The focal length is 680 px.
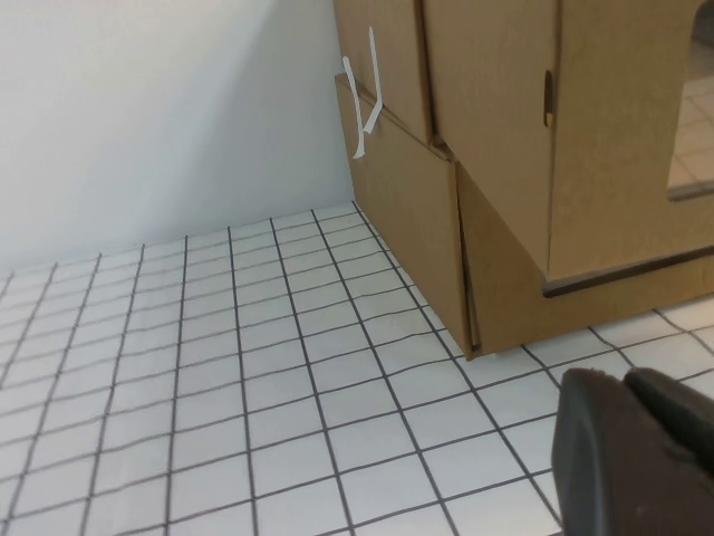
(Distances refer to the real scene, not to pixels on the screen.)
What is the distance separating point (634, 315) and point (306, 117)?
388 mm

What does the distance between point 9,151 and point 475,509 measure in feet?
1.84

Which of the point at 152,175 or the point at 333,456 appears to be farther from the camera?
the point at 152,175

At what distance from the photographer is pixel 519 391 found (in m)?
0.40

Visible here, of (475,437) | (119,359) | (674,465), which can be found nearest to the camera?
(674,465)

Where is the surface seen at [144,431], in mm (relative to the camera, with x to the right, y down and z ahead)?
(-139, 101, 441)

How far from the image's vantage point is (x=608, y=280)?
16.97 inches

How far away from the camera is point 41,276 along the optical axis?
2.350 feet

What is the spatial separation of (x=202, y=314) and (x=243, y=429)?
0.566 ft

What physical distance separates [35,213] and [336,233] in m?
0.30

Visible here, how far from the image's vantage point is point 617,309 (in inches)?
17.41

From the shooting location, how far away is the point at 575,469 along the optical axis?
0.345 ft

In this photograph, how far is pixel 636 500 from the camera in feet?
0.25

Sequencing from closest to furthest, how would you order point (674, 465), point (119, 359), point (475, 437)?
point (674, 465) → point (475, 437) → point (119, 359)

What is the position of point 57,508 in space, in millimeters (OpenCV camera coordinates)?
(-173, 134, 392)

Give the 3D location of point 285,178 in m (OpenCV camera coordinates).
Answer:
(-0.079, -0.103, 0.719)

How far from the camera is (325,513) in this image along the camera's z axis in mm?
350

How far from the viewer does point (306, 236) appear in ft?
2.24

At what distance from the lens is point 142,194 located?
0.70 m

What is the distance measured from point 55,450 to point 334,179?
398mm

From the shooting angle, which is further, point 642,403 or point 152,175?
point 152,175

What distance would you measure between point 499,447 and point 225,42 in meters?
0.47

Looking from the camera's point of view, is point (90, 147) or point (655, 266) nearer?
point (655, 266)
